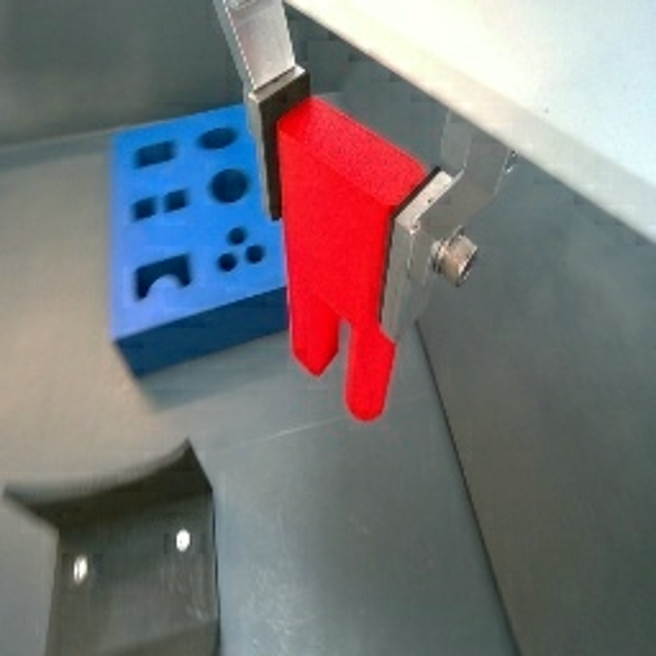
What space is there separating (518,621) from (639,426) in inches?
5.03

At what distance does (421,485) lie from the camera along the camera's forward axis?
0.335 metres

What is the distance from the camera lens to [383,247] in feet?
0.390

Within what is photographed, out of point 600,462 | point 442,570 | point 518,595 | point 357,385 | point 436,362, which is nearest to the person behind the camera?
point 357,385

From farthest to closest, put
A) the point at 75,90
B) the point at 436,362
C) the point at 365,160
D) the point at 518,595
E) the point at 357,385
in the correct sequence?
the point at 75,90 → the point at 436,362 → the point at 518,595 → the point at 357,385 → the point at 365,160

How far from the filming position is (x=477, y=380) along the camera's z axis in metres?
0.337

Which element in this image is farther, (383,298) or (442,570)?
(442,570)

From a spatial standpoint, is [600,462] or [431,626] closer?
[600,462]

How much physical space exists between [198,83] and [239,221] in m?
0.243

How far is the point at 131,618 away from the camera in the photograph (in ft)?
0.939

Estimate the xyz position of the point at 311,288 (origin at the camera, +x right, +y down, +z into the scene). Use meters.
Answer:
(-0.004, -0.012, 0.157)

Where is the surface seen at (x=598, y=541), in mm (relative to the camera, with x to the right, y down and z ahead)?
(178, 103, 253)

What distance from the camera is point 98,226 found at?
0.469 meters

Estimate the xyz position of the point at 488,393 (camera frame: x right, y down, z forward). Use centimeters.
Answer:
(13.8, 4.0, 32.9)

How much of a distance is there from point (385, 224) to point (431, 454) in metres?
0.267

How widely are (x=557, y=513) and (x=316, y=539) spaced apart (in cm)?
17.5

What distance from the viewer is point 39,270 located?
44.0 cm

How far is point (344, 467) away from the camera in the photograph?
1.122 ft

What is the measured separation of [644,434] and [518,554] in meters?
0.102

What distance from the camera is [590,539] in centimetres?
25.6

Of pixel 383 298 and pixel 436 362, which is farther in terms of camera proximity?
pixel 436 362

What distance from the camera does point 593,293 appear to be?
0.284 metres

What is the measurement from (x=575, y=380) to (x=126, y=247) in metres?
0.393
